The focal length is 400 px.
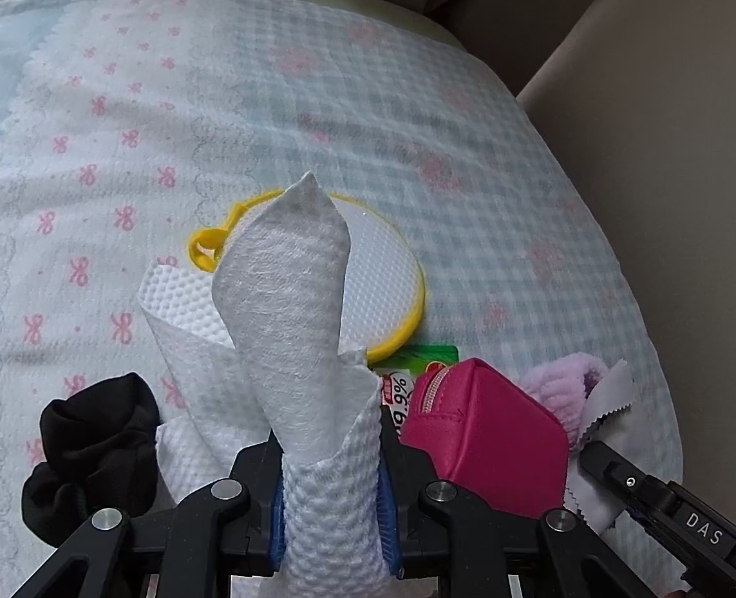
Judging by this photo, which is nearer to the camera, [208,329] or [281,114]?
[208,329]

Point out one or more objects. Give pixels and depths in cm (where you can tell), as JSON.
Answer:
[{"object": "magenta zipped pouch", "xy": [489, 443], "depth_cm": 15.1}, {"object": "green printed packet", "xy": [416, 367]}, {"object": "white embossed paper towel", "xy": [296, 321], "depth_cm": 8.4}]

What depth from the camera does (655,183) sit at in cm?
44.7

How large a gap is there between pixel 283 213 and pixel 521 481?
0.501 feet

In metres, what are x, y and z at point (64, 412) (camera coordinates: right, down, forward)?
(-0.106, 0.039, 0.105)

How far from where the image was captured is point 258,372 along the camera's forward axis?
8.5 cm

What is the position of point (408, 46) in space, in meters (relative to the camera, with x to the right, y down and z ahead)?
(0.052, -0.290, 0.389)

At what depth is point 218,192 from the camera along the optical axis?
213 millimetres

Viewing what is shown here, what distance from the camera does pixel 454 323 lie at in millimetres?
242

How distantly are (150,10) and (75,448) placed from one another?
0.376 m

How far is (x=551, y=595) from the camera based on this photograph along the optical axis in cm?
5.2

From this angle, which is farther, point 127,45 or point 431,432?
point 127,45

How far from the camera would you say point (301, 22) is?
33.0 cm

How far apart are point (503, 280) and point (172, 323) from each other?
0.750 ft

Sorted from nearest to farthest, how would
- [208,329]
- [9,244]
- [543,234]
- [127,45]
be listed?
[208,329] < [9,244] < [127,45] < [543,234]

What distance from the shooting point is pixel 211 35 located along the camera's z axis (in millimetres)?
271

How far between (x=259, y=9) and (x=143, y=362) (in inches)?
14.23

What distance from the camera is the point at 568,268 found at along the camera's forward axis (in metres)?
0.325
